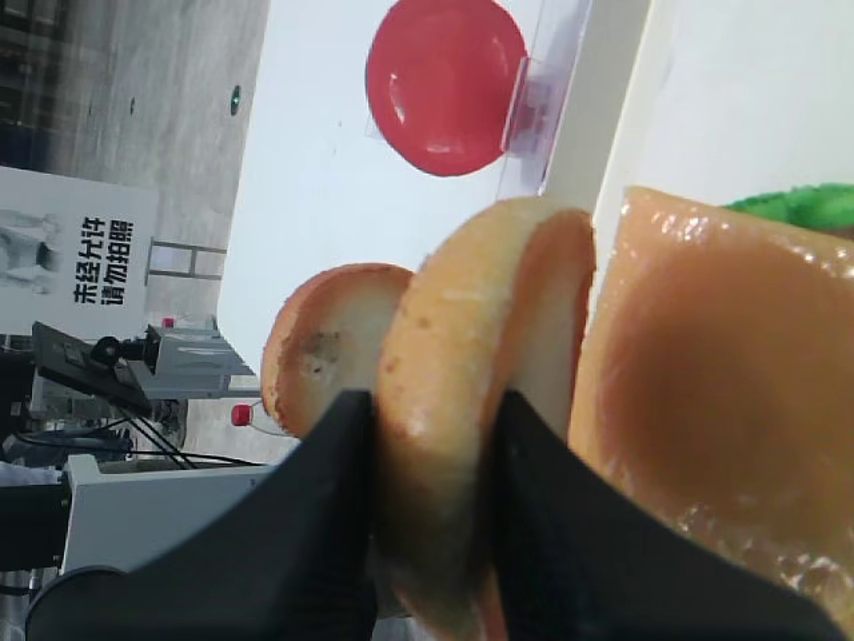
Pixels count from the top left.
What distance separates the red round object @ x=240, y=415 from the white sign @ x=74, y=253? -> About 181.1 cm
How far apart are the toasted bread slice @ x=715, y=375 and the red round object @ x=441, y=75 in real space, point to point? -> About 17.6 cm
